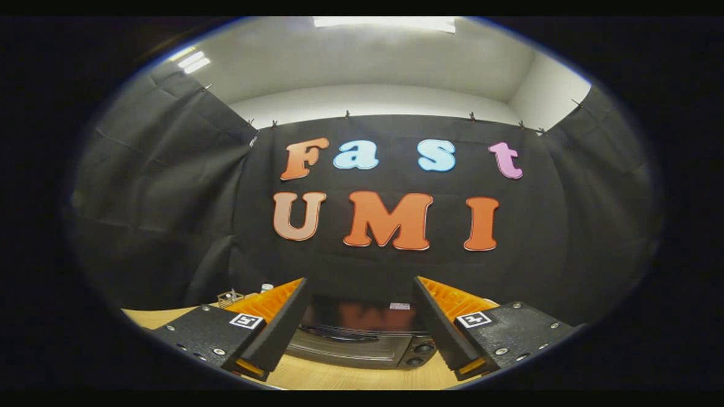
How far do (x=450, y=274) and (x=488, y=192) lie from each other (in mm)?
435

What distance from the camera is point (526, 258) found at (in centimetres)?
63.4

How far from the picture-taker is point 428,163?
82.9cm

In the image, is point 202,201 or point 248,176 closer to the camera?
point 202,201

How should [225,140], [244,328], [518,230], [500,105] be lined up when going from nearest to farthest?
1. [244,328]
2. [518,230]
3. [225,140]
4. [500,105]

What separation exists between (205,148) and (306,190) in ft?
2.074

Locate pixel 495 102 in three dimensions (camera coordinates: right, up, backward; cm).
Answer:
(154.1, 136.7, -164.4)

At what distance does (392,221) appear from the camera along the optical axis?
0.796 m

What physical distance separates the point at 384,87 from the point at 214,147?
1.769 meters

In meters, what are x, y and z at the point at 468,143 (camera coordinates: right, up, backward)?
(0.505, 0.330, -0.817)

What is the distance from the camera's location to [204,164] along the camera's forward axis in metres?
0.765

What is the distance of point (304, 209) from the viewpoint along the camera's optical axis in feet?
2.903

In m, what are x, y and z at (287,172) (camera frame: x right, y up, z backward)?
(-0.381, 0.183, -0.961)

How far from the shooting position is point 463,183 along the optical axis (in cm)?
77.7

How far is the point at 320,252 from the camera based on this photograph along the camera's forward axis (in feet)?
2.699

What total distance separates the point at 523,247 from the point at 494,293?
0.262 metres

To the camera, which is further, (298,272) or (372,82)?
(372,82)

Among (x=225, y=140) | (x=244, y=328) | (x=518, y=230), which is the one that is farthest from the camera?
(x=225, y=140)

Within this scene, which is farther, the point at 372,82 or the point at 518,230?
the point at 372,82

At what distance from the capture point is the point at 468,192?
0.764m

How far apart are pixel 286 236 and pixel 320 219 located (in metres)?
0.195

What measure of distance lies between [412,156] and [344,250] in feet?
1.815

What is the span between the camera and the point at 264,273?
0.855 metres
